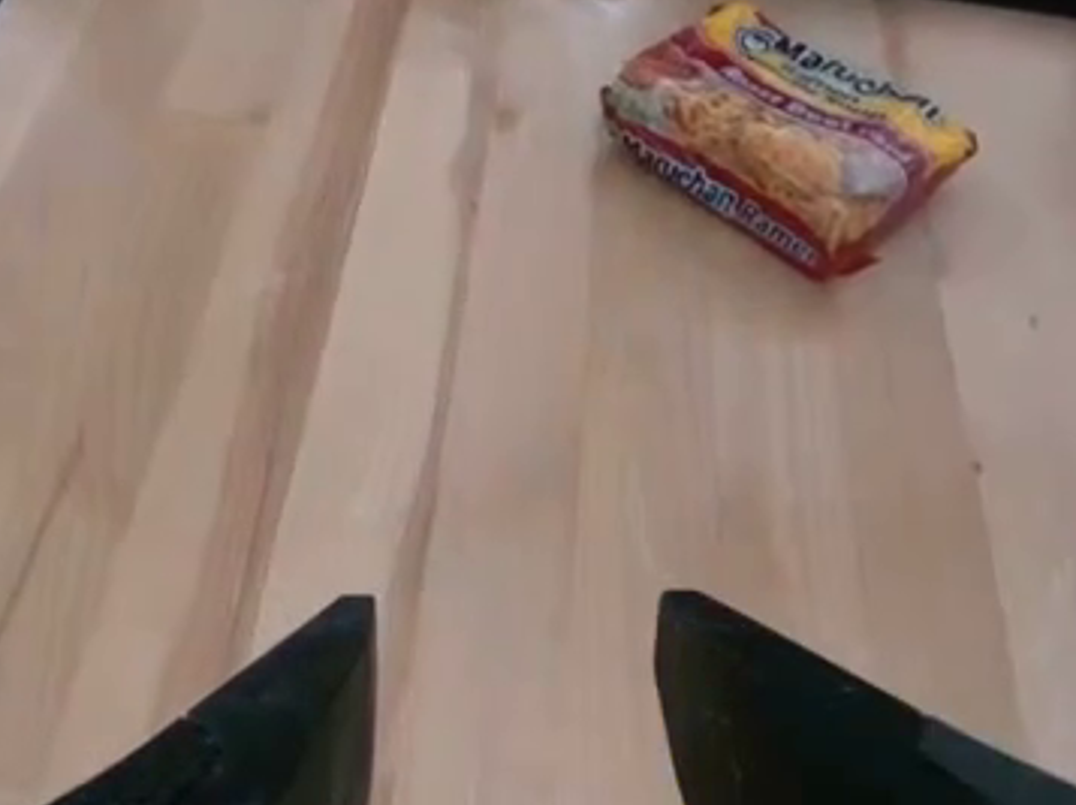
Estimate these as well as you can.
[INFO] the orange-yellow Maruchan packet at <788, 137> z distance from camera: 14.6 inches
[INFO] the orange-yellow Maruchan packet at <788, 137> width, estimated: 4.8 inches
